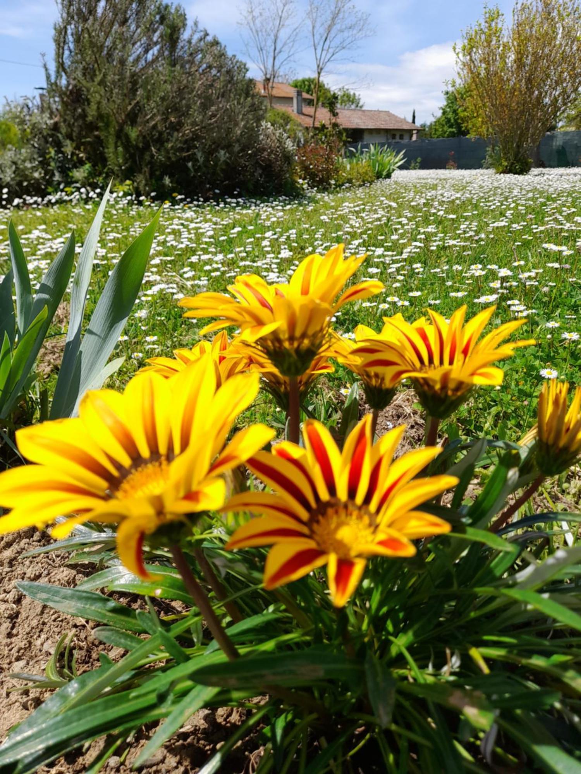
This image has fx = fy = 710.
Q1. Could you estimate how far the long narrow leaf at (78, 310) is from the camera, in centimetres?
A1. 95.7

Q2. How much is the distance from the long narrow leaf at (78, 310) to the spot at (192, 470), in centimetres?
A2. 40.0

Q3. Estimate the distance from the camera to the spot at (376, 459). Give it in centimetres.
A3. 69.6

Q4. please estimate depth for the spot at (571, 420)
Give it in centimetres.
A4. 73.9

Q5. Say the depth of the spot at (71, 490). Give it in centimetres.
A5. 66.9

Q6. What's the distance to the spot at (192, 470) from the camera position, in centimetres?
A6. 65.7

